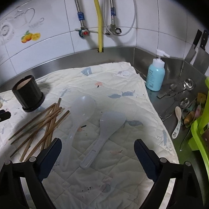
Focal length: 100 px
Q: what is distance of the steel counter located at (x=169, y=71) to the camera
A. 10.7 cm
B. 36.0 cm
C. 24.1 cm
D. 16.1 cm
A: B
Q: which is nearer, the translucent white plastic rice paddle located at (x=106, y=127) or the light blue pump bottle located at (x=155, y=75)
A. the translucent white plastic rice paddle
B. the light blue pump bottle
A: A
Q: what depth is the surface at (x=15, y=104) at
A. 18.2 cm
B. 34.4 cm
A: B
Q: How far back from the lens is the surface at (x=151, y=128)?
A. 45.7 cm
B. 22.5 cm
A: B
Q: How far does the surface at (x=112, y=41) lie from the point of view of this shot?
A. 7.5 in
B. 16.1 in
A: B
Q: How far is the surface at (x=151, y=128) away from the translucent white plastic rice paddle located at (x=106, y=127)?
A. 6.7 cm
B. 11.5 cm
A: B
